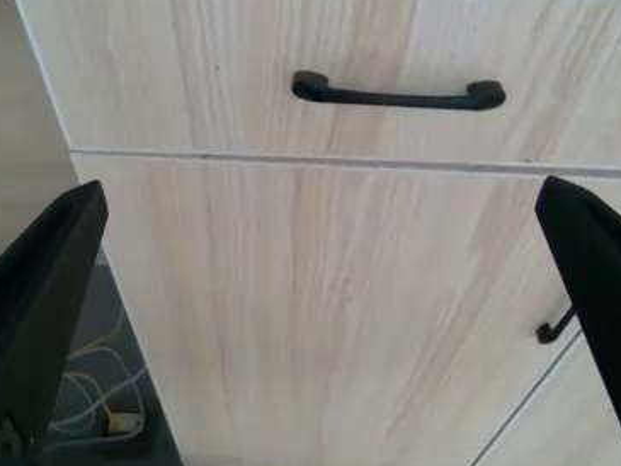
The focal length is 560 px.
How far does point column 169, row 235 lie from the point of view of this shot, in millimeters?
The depth is 432 mm.
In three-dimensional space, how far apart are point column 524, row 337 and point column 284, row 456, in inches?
That's roughly 17.1 in.
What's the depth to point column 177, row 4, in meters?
Maybe 0.287 m.
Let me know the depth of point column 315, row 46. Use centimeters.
Maybe 30.7 cm.
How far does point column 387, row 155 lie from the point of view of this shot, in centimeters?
It's 36.7 cm away.
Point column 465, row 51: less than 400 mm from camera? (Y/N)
Y.
